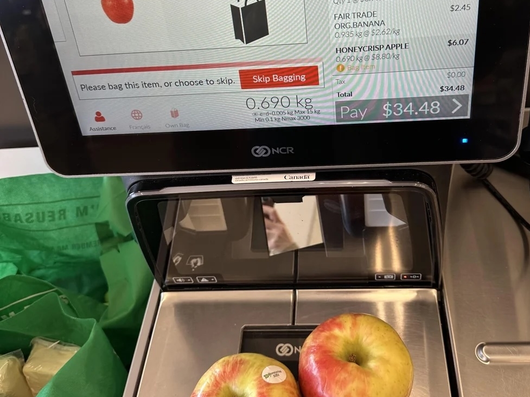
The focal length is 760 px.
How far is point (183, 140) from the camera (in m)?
0.658
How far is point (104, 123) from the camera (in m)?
0.655
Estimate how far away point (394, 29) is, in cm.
60.0
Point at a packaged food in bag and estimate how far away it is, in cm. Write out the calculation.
Position in the image: (46, 361)
Opposite edges: (28, 383), (62, 342)
Size in pixels = √((62 − 28)² + (383 − 342)²) = 53 px
Actual size ≈ 5.5 cm
Distance = focal length × actual size / size in pixels = 760 × 5.5 / 53 = 78.9 cm
